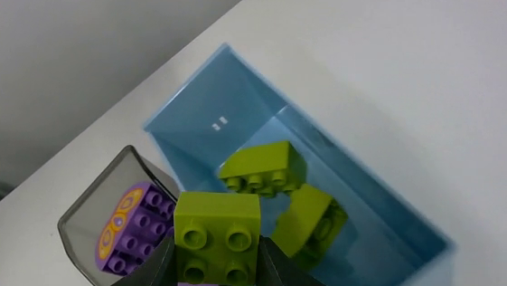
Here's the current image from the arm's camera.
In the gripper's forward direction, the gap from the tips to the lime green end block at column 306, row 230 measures 25 millimeters.
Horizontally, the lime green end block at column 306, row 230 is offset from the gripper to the right.
